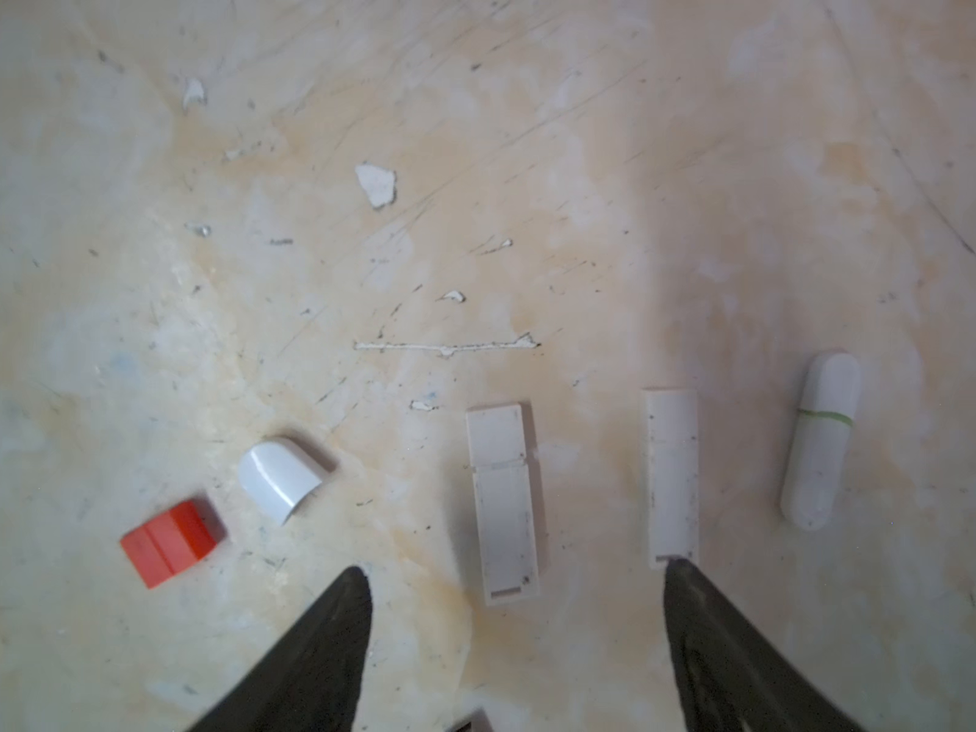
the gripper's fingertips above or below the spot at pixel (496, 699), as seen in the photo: above
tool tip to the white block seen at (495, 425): 46 mm
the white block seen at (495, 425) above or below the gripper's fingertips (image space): above
